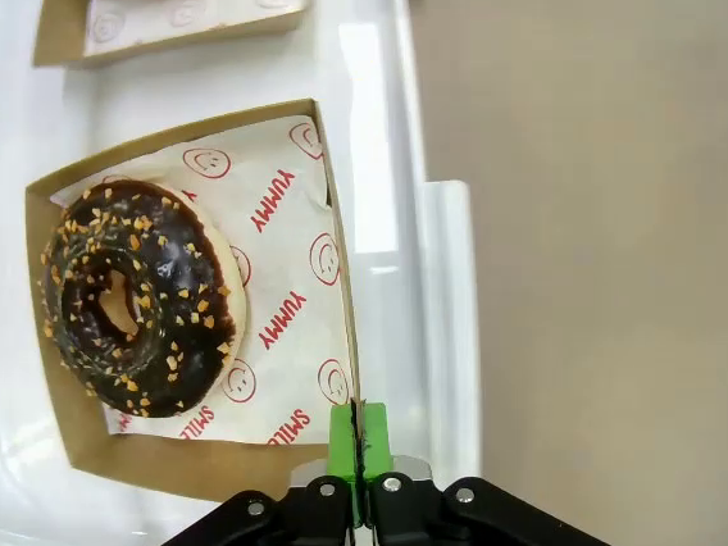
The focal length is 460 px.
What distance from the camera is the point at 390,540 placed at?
81mm

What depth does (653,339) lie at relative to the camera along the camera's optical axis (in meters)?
0.204

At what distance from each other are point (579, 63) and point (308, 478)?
0.714 feet

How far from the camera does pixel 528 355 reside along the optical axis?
202 mm

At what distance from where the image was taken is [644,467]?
0.680 ft

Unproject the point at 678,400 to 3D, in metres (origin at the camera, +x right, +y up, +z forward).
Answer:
(0.173, -0.067, 0.206)

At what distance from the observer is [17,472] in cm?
18.8

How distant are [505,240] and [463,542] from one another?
0.452ft

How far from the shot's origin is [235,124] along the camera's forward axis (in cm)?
18.1

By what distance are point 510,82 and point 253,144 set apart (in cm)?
12.0

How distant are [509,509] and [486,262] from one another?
0.125 m

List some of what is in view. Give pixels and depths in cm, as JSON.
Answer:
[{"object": "cardboard tray", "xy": [82, 445], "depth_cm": 17.8}, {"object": "chocolate donut", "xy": [141, 299], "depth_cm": 16.2}]

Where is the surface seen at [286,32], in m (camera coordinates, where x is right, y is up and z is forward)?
(-0.033, 0.105, 0.182)

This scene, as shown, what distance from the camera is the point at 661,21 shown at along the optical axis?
199 mm

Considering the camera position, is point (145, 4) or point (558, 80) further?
point (558, 80)

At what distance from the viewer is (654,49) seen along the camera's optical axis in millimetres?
199
